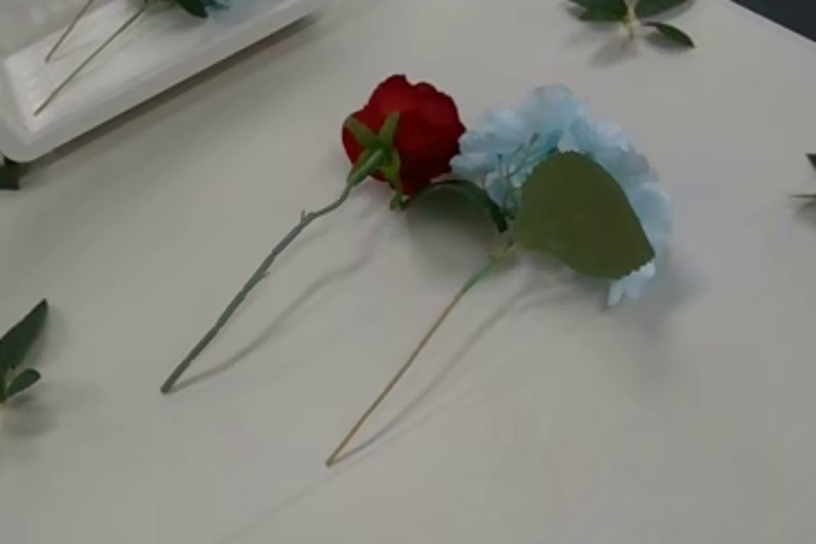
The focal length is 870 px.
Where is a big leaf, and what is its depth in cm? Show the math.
Pixel: (580, 213)
Endpoints: (524, 185), (651, 249)
Apparent size = √((651 − 524)² + (249 − 185)²) = 142 px
Real size ≈ 8.8 cm
Depth = focal length × real size ÷ apparent size = 870 × 8.8 ÷ 142 = 53.9 cm
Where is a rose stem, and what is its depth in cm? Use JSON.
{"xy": [358, 174], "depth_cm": 66.1}
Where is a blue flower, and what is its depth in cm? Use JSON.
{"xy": [503, 150], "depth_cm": 59.2}
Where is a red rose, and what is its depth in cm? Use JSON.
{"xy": [426, 134], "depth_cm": 63.4}
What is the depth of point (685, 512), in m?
0.463
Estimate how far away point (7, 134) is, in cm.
82.1
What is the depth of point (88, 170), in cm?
83.7
